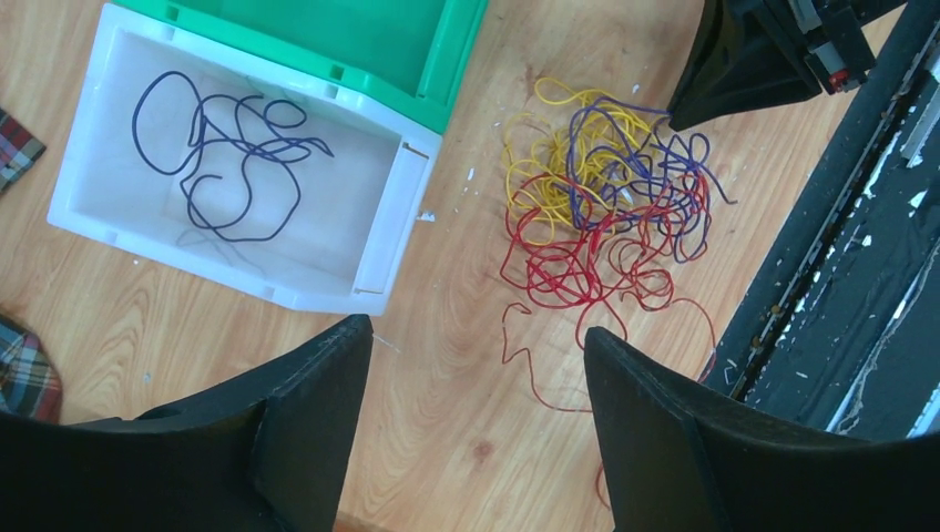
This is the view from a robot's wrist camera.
| the white bin at (324, 268) approach depth from fingertips | 13.0 cm |
| side offset from the fingertips to the white bin at (324, 268) | left 10.8 cm |
